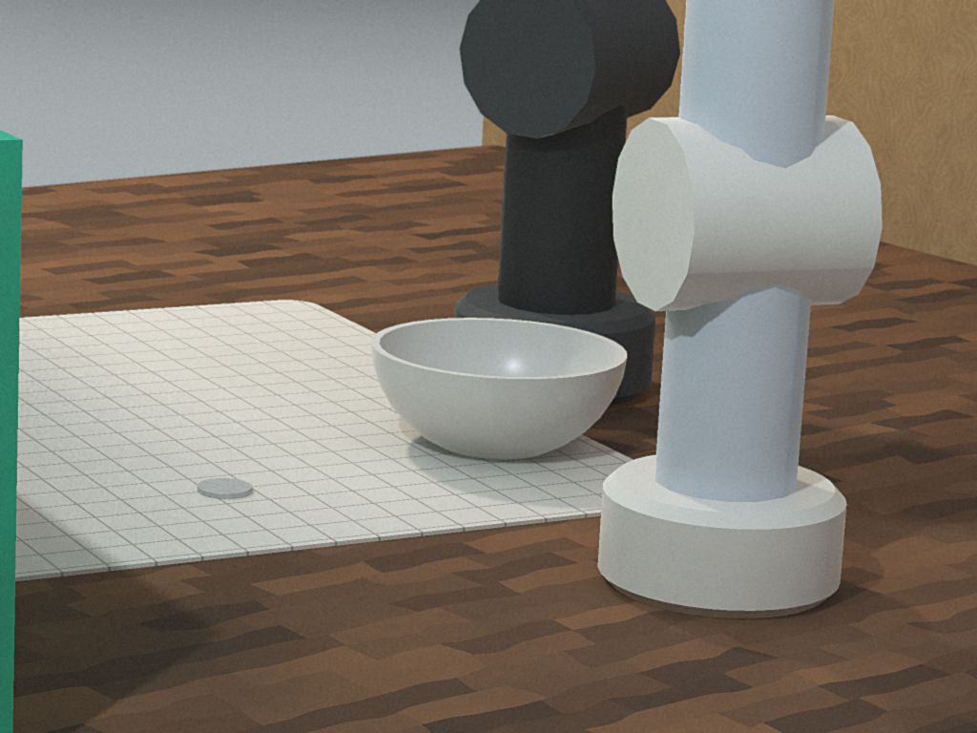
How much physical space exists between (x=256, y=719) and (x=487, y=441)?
0.902 ft

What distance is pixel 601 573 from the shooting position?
1008 mm

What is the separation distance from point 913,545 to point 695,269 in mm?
172

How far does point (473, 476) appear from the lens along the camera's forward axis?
1122 millimetres

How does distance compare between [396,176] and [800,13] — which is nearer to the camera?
[800,13]

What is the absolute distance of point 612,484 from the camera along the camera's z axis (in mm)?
1005

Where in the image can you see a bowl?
(497, 401)

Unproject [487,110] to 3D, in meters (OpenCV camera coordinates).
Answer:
(-0.001, -0.101, 1.215)

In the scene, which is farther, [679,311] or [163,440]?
[163,440]

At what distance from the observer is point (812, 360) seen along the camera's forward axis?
52.56 inches

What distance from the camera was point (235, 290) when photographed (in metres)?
1.41

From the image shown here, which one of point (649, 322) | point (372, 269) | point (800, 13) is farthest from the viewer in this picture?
point (372, 269)

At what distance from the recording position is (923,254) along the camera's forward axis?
1.58 metres

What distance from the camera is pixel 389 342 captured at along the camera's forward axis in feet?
3.85

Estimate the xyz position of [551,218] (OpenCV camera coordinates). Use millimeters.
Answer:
(25, -59, 1222)

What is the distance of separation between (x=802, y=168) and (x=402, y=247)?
575mm

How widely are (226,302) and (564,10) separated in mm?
268

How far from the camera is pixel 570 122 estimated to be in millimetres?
1196
